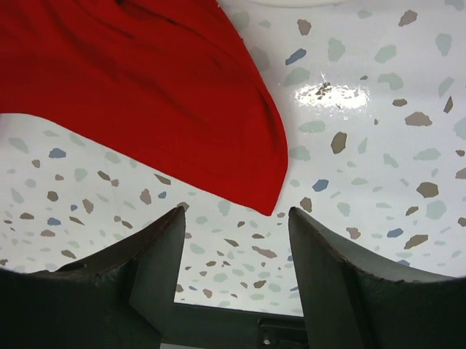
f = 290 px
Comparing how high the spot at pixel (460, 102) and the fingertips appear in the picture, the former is higher.
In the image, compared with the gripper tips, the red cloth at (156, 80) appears higher.
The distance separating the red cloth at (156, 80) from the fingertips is 136 mm.
